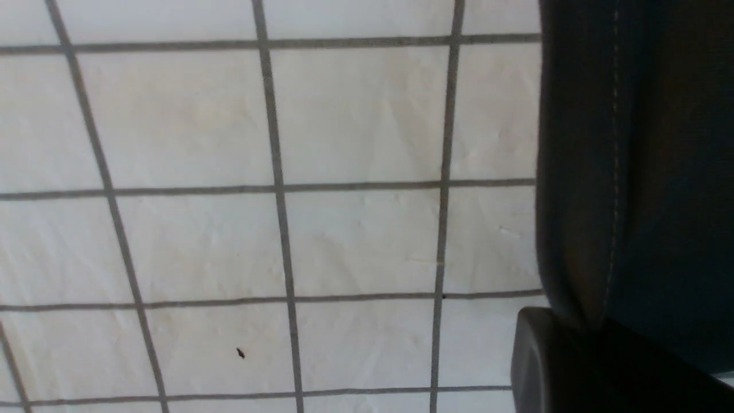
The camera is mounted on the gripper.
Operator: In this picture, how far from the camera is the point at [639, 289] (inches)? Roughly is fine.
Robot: 6 inches.
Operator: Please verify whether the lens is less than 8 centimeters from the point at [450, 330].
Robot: No.
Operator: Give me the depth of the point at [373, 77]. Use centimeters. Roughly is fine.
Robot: 14 centimeters.
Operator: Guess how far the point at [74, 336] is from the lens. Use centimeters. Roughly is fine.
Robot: 18 centimeters.
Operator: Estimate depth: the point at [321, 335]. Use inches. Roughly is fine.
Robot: 7 inches.
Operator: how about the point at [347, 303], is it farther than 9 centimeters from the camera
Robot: Yes.
